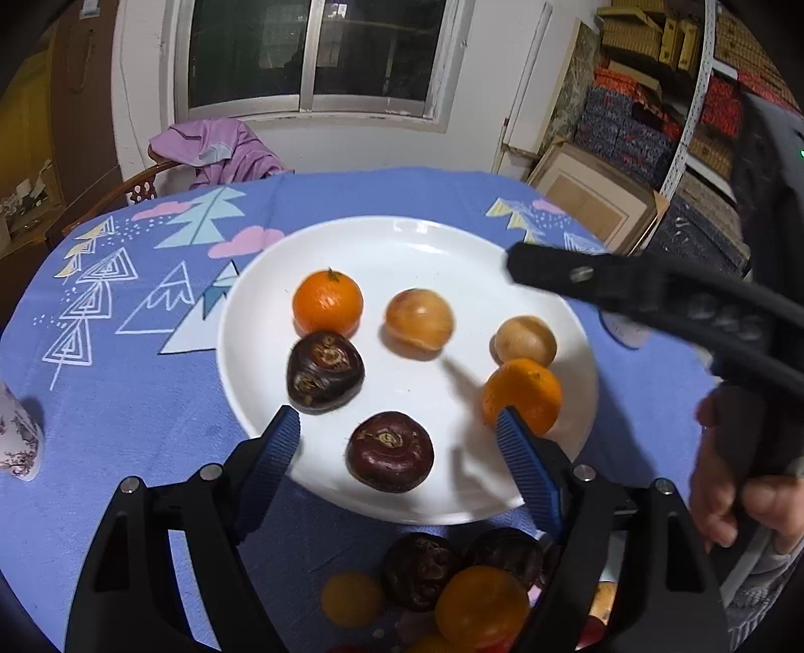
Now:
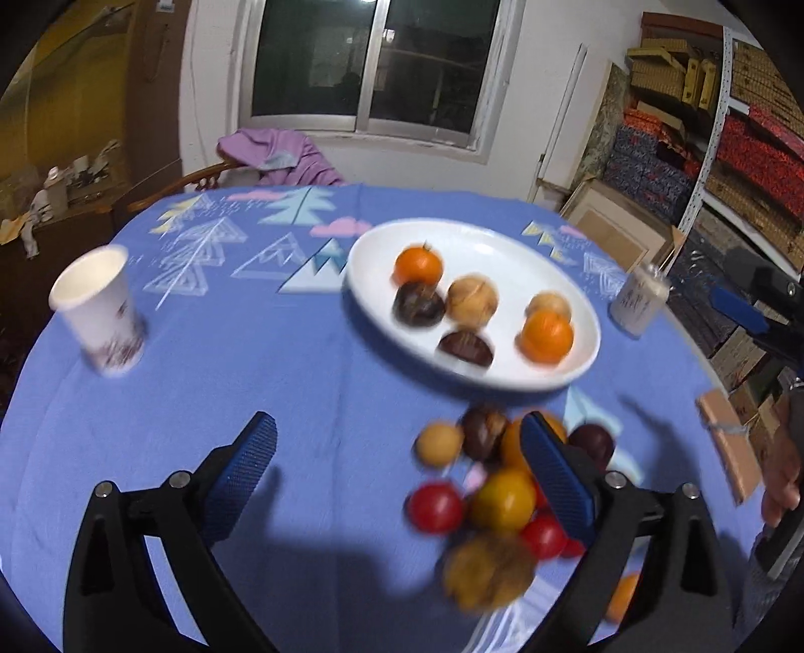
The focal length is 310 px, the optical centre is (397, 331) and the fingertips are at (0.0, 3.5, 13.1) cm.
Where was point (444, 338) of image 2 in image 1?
[359, 431]
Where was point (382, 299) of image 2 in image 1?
[276, 361]
